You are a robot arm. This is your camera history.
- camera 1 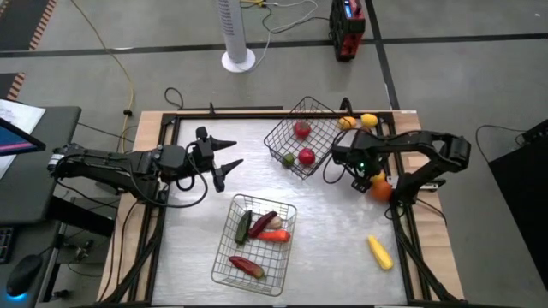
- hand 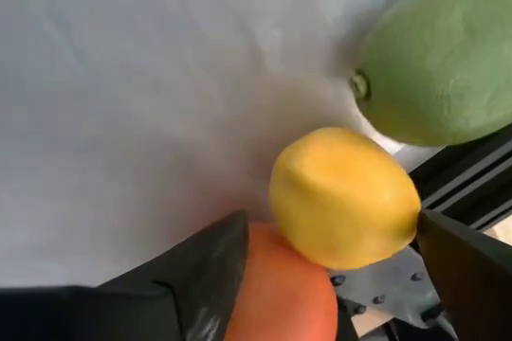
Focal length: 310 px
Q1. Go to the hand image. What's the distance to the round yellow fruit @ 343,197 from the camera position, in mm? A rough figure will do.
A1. 94 millimeters

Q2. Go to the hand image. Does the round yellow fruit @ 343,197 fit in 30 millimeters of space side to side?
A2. no

